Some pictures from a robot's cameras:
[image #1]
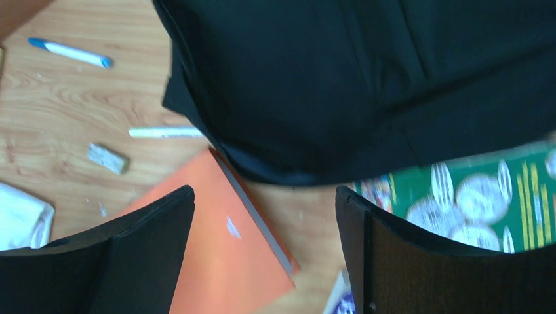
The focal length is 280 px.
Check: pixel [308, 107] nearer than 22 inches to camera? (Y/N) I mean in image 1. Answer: Y
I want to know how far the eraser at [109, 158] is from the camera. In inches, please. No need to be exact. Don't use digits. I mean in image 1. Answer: fourteen inches
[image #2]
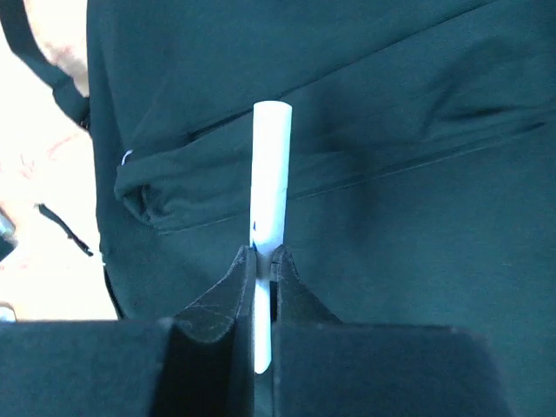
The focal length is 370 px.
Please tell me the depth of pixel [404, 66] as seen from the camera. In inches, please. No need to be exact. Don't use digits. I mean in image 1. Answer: ten inches
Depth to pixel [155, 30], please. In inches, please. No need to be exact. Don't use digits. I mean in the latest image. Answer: eight inches
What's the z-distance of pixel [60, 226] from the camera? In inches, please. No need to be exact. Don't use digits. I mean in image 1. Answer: fifteen inches
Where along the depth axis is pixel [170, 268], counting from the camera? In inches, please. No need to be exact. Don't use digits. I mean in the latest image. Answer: nine inches
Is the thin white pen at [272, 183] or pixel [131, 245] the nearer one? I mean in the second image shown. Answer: the thin white pen at [272, 183]
